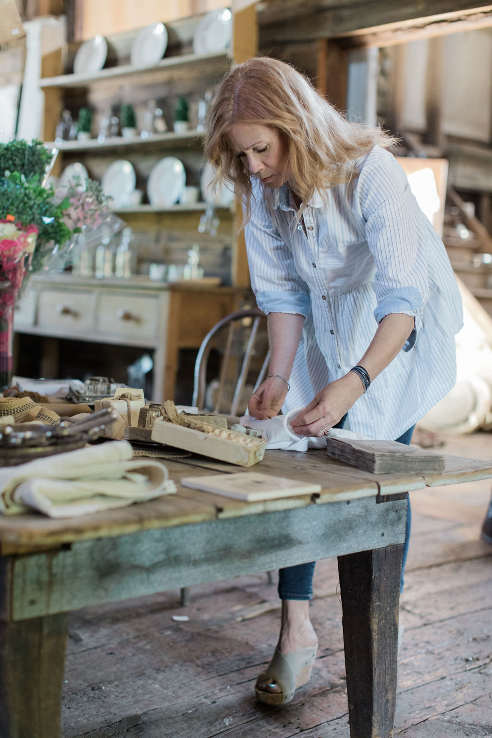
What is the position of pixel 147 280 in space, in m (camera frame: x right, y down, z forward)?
(-0.48, -0.44, 3.74)

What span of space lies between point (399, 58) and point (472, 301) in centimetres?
236

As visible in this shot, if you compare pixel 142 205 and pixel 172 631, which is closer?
pixel 172 631

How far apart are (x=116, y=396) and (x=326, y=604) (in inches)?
41.9

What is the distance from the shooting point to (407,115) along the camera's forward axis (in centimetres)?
656

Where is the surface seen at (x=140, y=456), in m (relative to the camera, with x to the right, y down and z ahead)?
(-0.16, 0.13, 1.12)

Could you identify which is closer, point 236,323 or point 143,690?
point 143,690

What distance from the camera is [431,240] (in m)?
1.51

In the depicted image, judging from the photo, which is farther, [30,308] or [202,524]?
[30,308]

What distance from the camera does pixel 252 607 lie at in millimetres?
2076

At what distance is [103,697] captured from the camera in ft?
5.02

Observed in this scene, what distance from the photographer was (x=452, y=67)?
7.04 meters

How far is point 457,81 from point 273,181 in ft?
21.0

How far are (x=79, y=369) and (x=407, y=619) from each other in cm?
324

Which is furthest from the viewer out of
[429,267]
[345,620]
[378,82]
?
[378,82]

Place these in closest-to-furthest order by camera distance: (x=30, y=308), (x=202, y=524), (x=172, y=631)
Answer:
(x=202, y=524), (x=172, y=631), (x=30, y=308)

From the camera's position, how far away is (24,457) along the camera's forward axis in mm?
929

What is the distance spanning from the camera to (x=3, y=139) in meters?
2.00

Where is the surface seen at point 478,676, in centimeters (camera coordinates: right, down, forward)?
(52, 69, 171)

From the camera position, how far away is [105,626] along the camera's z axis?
1905 mm

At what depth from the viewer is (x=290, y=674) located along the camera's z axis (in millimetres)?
1541

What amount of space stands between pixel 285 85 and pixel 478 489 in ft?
9.14

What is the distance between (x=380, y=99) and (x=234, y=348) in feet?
13.0
